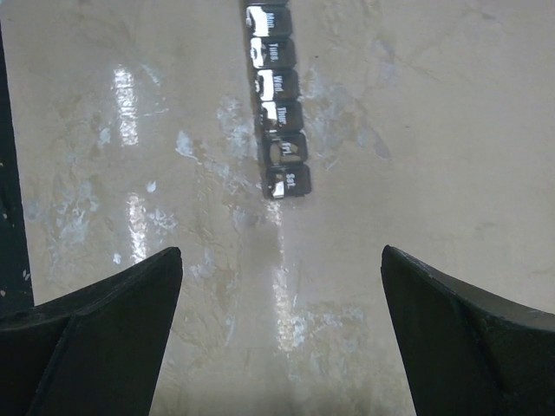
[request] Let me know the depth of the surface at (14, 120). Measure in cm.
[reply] The camera is 28.8 cm from the surface at (14, 120).
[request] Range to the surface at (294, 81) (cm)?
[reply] Approximately 30.2 cm.
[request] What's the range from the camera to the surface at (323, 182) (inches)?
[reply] About 13.0 in.
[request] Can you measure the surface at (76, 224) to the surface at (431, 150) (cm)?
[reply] It's about 34.4 cm.
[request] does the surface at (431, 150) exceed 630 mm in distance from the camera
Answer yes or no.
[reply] no
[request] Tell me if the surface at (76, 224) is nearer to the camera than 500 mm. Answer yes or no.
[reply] yes
